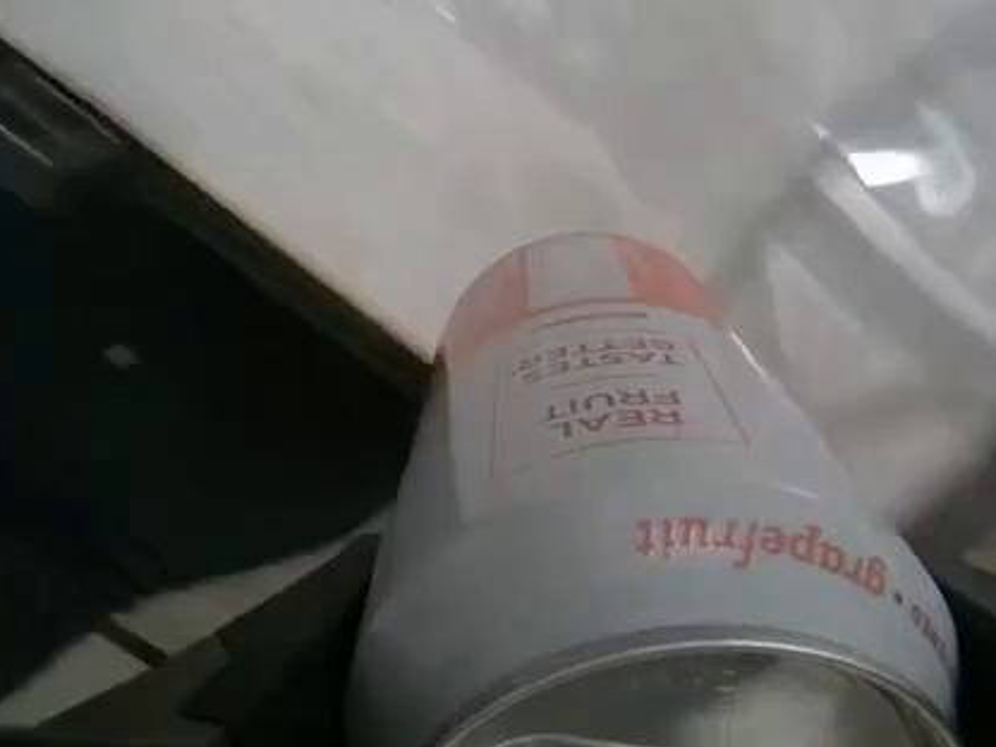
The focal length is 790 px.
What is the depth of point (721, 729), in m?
0.077
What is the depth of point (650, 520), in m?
0.074
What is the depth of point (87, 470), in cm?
47.4
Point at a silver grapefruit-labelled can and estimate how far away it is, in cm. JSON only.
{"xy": [654, 690], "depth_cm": 7.3}
